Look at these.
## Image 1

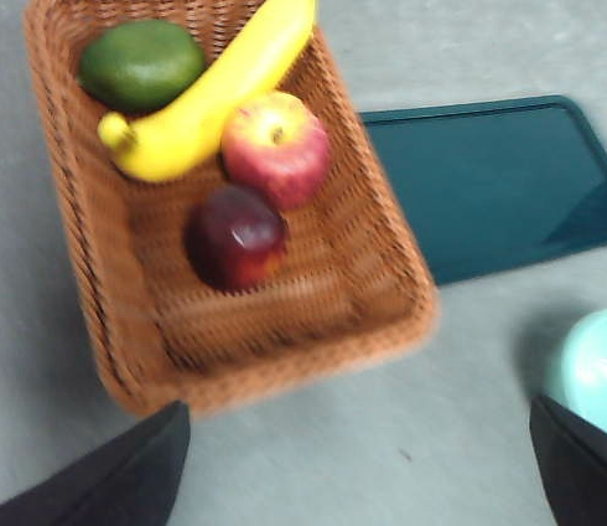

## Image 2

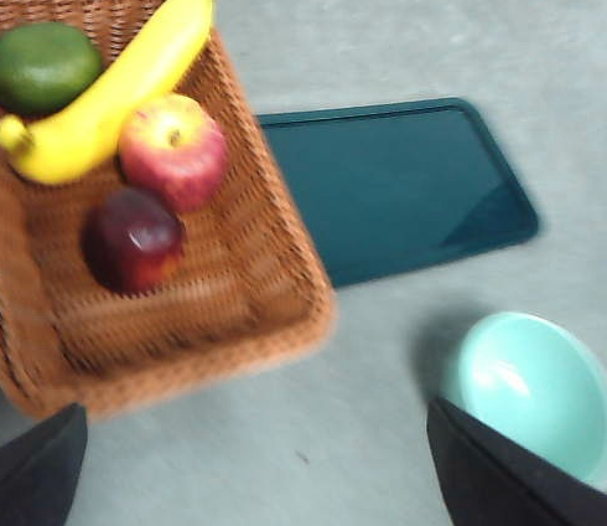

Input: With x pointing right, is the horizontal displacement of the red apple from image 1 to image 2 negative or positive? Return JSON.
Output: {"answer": "negative"}
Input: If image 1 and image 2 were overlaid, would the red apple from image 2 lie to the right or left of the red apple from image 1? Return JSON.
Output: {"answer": "left"}
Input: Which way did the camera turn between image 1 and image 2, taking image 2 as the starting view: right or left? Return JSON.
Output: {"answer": "left"}
